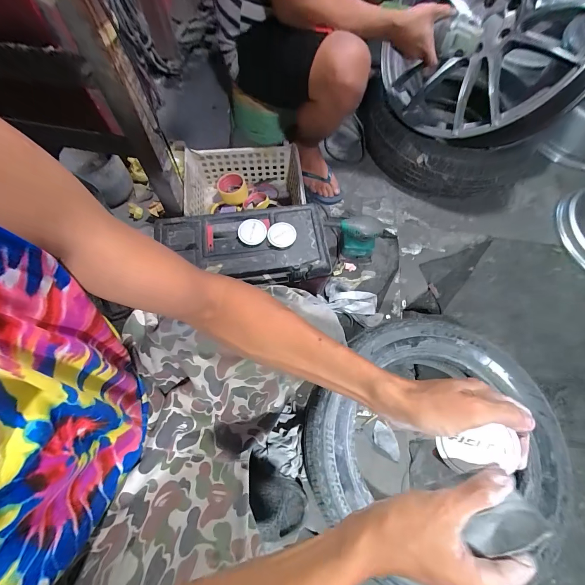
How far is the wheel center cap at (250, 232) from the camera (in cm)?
69.3
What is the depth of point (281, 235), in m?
0.684
